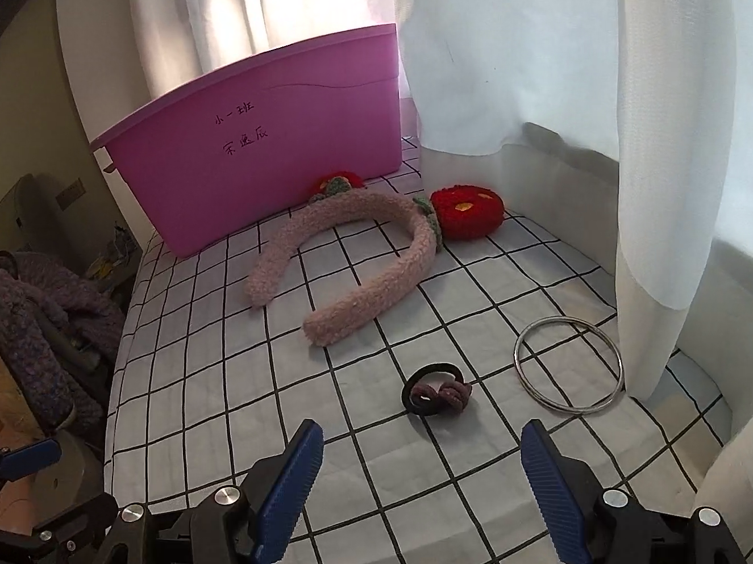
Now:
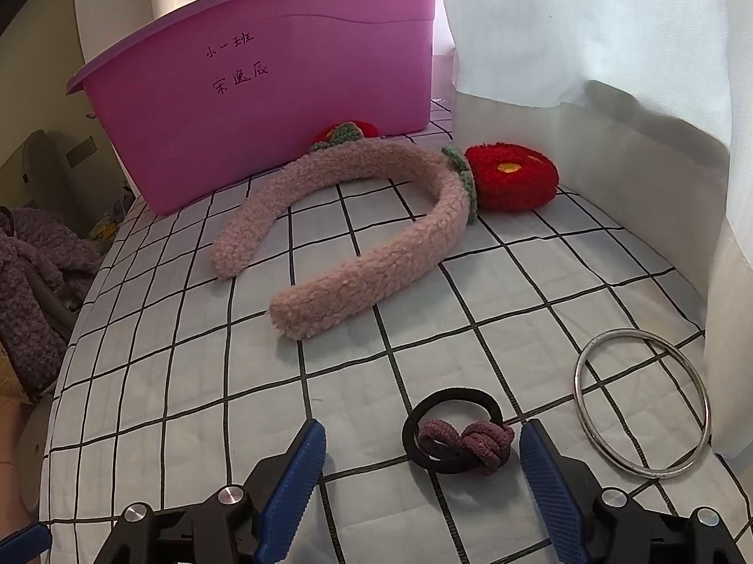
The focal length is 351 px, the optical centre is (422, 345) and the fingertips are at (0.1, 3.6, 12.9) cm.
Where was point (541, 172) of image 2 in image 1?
[489, 206]
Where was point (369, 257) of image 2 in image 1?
[368, 285]
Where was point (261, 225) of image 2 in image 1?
[280, 264]
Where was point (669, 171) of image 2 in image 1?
[589, 192]
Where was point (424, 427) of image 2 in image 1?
[414, 389]
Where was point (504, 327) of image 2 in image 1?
[464, 324]
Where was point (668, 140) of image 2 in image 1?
[586, 167]
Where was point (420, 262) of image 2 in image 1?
[404, 286]
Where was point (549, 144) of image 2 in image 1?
[495, 180]
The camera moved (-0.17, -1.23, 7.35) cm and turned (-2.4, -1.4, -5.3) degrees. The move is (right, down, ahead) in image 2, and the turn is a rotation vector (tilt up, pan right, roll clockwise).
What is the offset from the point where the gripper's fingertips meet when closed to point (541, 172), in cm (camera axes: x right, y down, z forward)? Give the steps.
Same point in image 1: (489, 206)
Lens distortion: too large to triangulate
Depth ≈ 18.9 cm
Right of the camera ≈ 7.4 cm
Down from the camera ≈ -10.7 cm
From the fingertips = (right, down, depth) − fingertips = (7.4, -10.7, 18.9) − (0.1, 3.6, 12.9) = (7.3, -14.3, 6.0) cm
If I closed now, would that point be between the fingertips? no
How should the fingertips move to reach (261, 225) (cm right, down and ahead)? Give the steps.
Same point in image 1: (280, 264)
Lens distortion: too large to triangulate
Depth ≈ 20.5 cm
Right of the camera ≈ -10.7 cm
Down from the camera ≈ -8.0 cm
From the fingertips = (right, down, depth) − fingertips = (-10.7, -8.0, 20.5) − (0.1, 3.6, 12.9) = (-10.8, -11.6, 7.6) cm
If I closed now, would that point be between the fingertips? no
